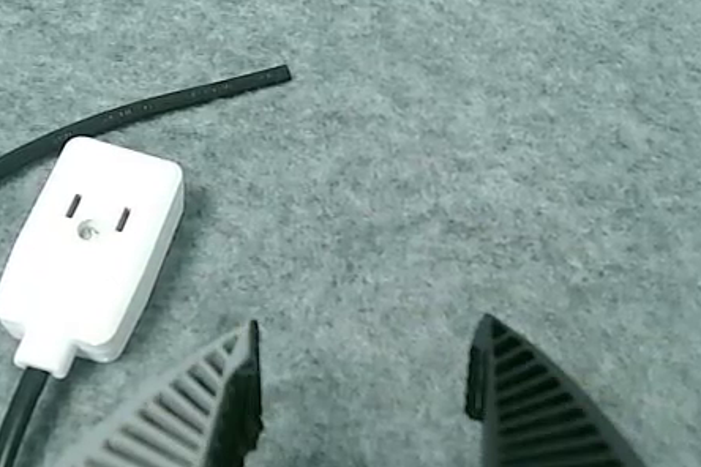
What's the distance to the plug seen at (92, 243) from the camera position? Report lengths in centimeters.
16.1 centimeters, roughly.

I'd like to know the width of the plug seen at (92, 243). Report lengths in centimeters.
Maybe 3.1 centimeters.

